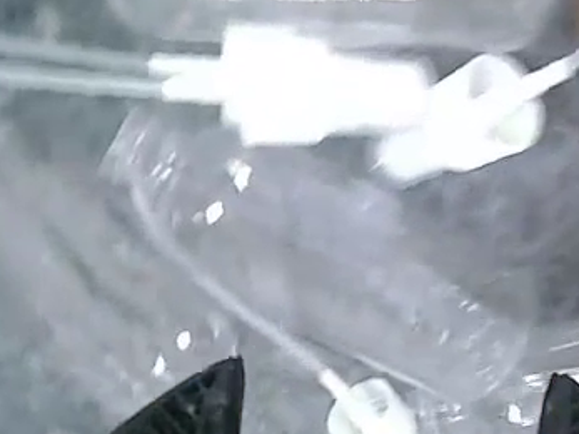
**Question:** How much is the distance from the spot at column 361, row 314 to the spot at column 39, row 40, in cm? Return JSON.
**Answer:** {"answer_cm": 11.5}

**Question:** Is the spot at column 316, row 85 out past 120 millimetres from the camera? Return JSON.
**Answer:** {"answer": true}

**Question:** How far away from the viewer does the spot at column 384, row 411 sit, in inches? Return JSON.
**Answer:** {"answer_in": 9.1}

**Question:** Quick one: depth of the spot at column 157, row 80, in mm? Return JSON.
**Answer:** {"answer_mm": 202}

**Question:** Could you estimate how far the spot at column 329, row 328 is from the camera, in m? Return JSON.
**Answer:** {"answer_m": 0.223}

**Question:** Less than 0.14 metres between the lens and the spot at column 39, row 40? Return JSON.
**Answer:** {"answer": false}

